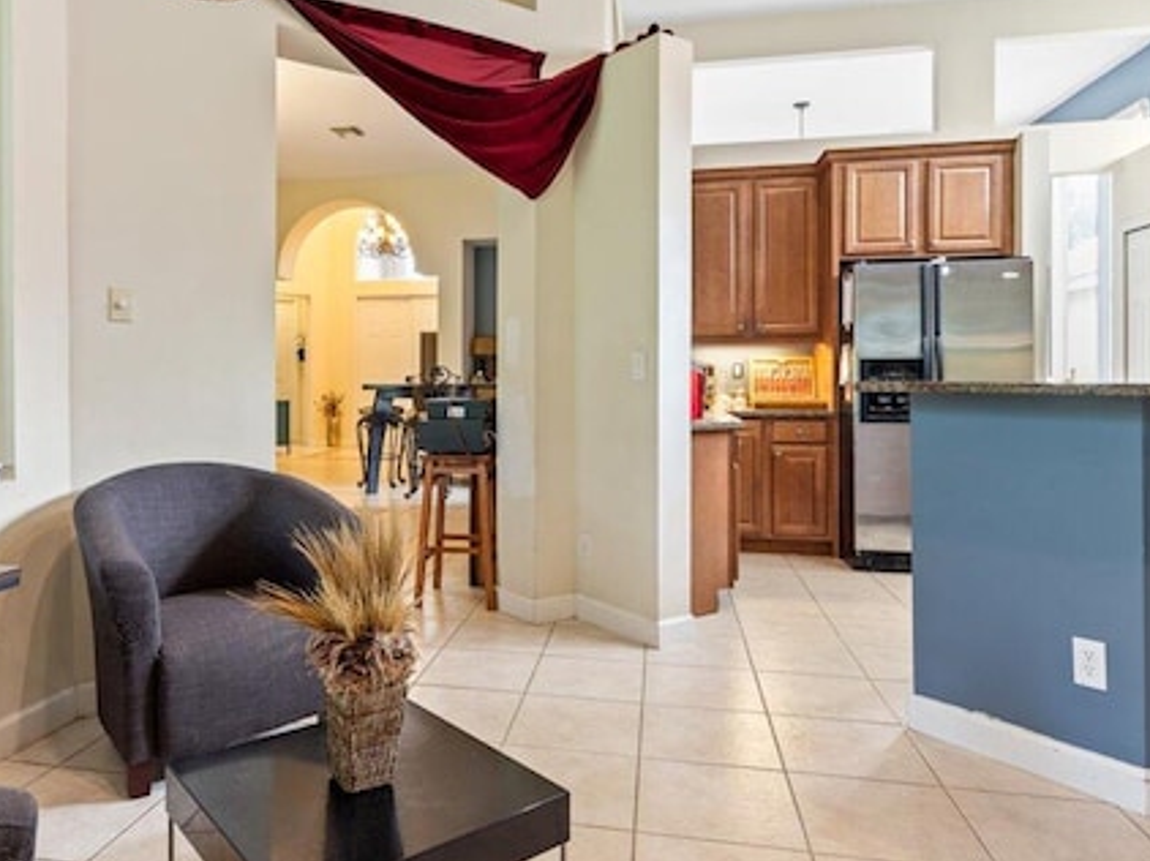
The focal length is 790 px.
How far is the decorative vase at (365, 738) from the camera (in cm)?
148.6
